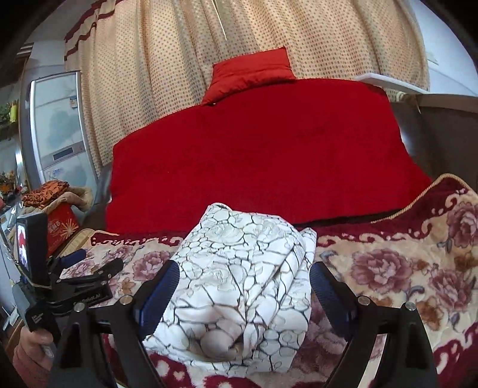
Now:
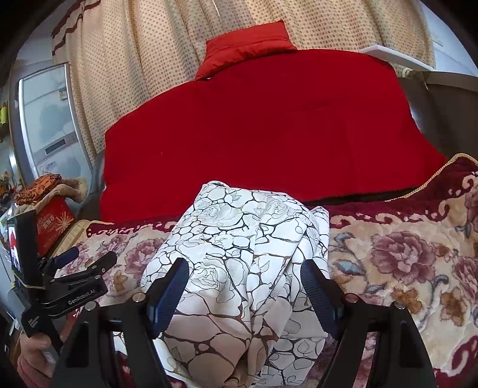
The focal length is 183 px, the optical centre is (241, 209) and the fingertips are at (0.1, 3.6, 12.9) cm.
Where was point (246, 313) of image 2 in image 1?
[242, 306]
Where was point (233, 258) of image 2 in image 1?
[235, 264]
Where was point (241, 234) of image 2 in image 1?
[242, 249]
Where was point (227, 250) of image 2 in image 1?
[230, 259]
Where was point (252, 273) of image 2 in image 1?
[249, 275]
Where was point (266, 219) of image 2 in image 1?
[262, 238]
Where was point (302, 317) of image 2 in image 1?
[286, 314]
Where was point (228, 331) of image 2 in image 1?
[228, 317]
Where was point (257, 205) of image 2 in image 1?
[255, 227]
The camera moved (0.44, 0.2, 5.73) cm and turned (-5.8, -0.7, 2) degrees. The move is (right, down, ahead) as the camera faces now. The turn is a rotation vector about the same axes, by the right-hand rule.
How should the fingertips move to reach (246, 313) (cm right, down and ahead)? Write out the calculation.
Same point in image 1: (242, 306)
Lens distortion: noticeable, but triangulation still works here
With the camera's turn undone = (242, 306) rotated by (5.8, 0.7, -2) degrees = (247, 283)
Parallax in y = 283 - 313 = -30 px
Pixels from centre = 283 - 209 = 74 px
Depth = (focal length * move down - pixels from centre * move ahead) / parallax = (183 * 0.2 - 74 * 5.73) / (-30) = (36.6 - 424.02) / (-30) = -387.42 / (-30) = 12.9 cm
Right of the camera ≈ 0.4 cm
Down from the camera ≈ 8.3 cm
Offset = (right, down, depth) - fingertips = (0.4, 8.3, 12.9) - (0.1, 3.6, 12.9) = (0.3, 4.7, 0.0) cm
Would the fingertips close on that exact spot? no
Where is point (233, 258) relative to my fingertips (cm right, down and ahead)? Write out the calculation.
Same point in image 1: (235, 264)
Lens distortion: too large to triangulate
Depth ≈ 18.6 cm
Right of the camera = (x - centre x) * depth / focal length = (233 - 241) * 18.6 / 183 = -0.8 cm
Down from the camera = (y - centre y) * depth / focal length = (258 - 209) * 18.6 / 183 = 5.0 cm
Offset = (right, down, depth) - fingertips = (-0.8, 5.0, 18.6) - (0.1, 3.6, 12.9) = (-0.9, 1.4, 5.7) cm
Would the fingertips close on that exact spot? no
